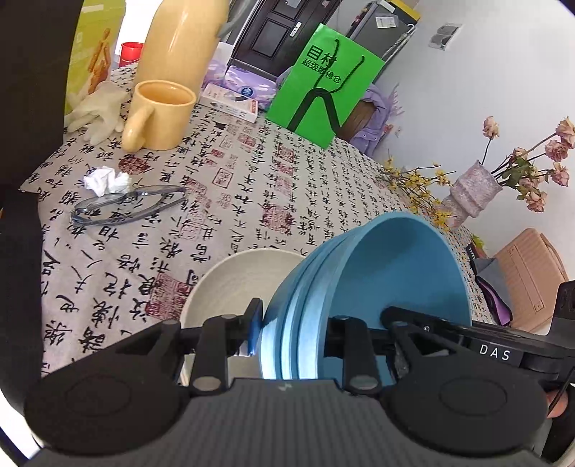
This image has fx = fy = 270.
The white bowl @ (234,280) or the calligraphy-print tablecloth @ (252,187): which one is nearer the camera? Answer in a sentence.
The white bowl sits closer.

Please report the distance between the lens and the green paper bag @ (323,83). I need it in millimetres. Answer in a sentence.
I'd say 527 mm.

Farther one, the yellow mug @ (162,115) or the surface at (221,64)? Answer in a sentence.
The surface at (221,64) is deeper.

Which of the surface at (222,29) and the surface at (428,45) is at the front, depth-wise? Tell me briefly.
the surface at (222,29)

What depth does the camera see the surface at (382,72) at? I need it in millimetres. Answer in a sentence.
Its depth is about 2541 mm.

How far is the calligraphy-print tablecloth @ (252,187) to the surface at (222,29)? I need it in millimetres. Answer in a sentence.
They're about 289 mm apart.

Of the surface at (268,356) and the surface at (268,444), which has the smaller depth? Answer in a sentence.
The surface at (268,444) is the nearer one.

How far does the camera sit from the surface at (389,176)? I need it in millimetres. Answer in a sentence.
The camera is 753 mm from the surface at (389,176).

